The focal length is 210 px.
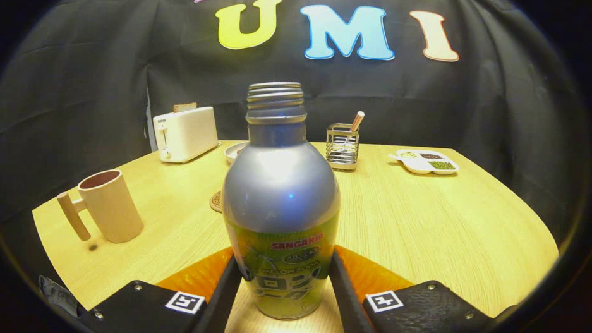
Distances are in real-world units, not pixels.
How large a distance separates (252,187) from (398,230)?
0.230m

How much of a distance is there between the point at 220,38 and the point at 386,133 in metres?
0.850

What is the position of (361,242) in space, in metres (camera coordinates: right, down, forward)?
(0.080, 0.103, 0.224)

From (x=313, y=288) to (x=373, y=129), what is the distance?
2.308 ft

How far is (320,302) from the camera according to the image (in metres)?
0.135

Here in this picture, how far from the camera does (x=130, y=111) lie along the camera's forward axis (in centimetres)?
86.2

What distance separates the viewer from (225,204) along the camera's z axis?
9.2cm

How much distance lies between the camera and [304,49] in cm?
66.1

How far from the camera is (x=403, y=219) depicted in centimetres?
25.7

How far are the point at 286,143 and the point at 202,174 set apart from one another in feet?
1.449

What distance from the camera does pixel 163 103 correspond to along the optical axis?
948 millimetres

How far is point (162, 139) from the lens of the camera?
534 millimetres

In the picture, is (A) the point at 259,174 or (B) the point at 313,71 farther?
(B) the point at 313,71

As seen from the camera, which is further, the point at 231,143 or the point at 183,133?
the point at 231,143

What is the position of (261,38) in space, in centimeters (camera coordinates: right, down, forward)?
(-13.3, -59.7, 68.2)

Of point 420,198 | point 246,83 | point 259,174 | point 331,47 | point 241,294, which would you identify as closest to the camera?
point 259,174

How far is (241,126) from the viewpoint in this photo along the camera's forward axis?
86.7cm

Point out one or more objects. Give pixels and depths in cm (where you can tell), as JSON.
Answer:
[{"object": "wire holder", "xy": [343, 145]}, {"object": "tan cup", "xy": [110, 206], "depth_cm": 18.8}, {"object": "white toaster", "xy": [185, 133], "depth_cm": 55.1}, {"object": "small dish", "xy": [235, 151]}, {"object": "wooden table", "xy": [443, 227], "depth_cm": 21.9}, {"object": "round brown coaster", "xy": [216, 202]}]
